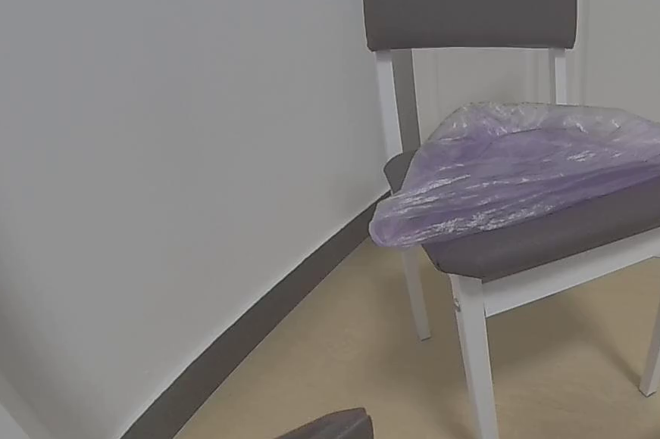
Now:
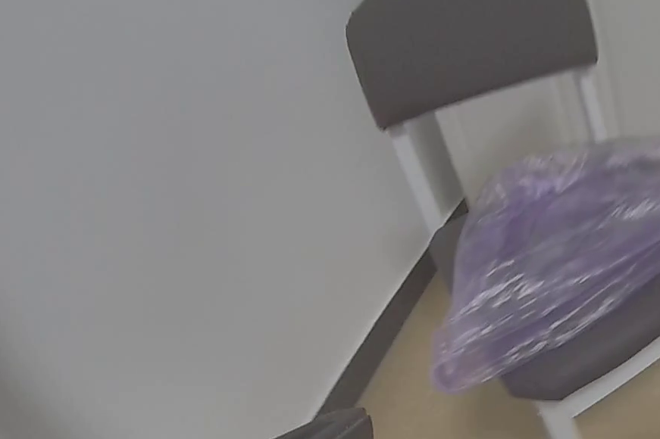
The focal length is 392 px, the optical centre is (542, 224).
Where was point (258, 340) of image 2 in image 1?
[189, 236]
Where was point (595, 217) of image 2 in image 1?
[542, 153]
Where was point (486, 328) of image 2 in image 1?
[431, 198]
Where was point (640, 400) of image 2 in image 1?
[550, 368]
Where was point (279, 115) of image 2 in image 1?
[268, 31]
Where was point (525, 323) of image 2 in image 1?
[464, 205]
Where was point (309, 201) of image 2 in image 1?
[273, 120]
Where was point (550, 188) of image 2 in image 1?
[508, 132]
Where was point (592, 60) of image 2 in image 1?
[568, 45]
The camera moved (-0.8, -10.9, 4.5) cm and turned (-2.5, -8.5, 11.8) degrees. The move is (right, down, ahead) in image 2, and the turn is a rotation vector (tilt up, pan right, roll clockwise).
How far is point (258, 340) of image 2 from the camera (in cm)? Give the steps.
Same point in image 1: (189, 236)
Lens distortion: too large to triangulate
Estimated depth ≈ 67.0 cm
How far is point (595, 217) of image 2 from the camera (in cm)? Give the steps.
Same point in image 1: (542, 153)
Lens distortion: small
Corrected for the turn = (542, 153) rotated by (2.5, 8.5, -11.8) degrees = (584, 130)
Disparity in y = 130 − 217 = -87 px
Pixels from centre = 130 − 224 = -94 px
Depth = (focal length × move down − pixels from centre × move ahead) ÷ disparity = (392 × (-10.9) − (-94) × 4.5) ÷ (-87) = (-4272.8 − (-423)) ÷ (-87) = -3849.8 ÷ (-87) = 44.3 cm
